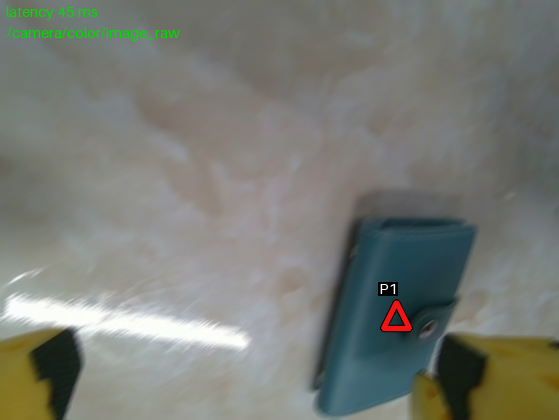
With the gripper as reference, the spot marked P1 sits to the right.
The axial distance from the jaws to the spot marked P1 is 7 centimetres.
